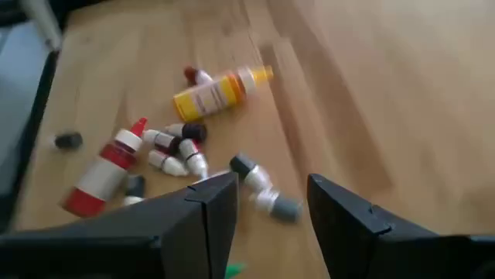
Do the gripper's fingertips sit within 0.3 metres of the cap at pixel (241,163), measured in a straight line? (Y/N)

Y

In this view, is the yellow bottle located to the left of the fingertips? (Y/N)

Y

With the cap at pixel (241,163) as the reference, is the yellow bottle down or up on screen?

up

